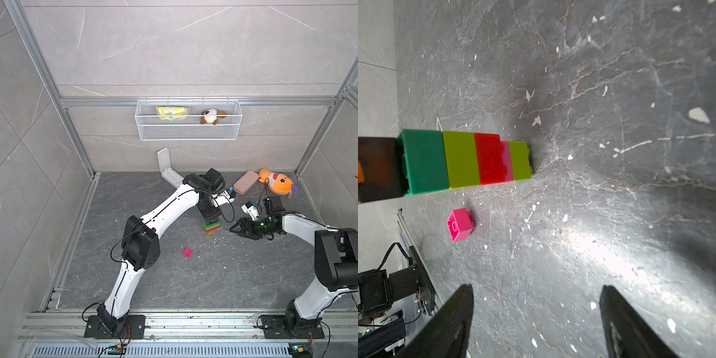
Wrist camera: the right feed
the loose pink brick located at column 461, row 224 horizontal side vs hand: Left.
